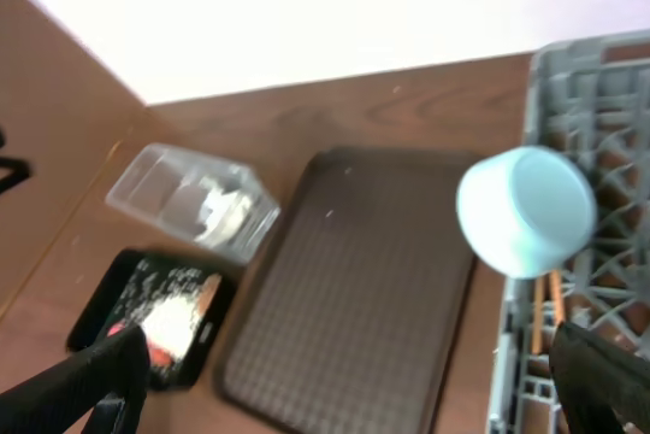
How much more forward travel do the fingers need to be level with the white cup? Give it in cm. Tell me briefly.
Around 21.7 cm to go.
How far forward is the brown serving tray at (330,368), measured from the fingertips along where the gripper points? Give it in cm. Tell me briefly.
Approximately 27.8 cm.
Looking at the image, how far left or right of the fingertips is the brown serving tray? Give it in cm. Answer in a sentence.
I'd say 2.9 cm left.
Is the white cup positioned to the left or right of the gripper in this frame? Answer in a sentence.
It's right for the white cup.
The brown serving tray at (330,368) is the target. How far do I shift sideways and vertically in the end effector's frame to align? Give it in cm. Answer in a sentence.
It's 2.9 cm left and 29.0 cm down.
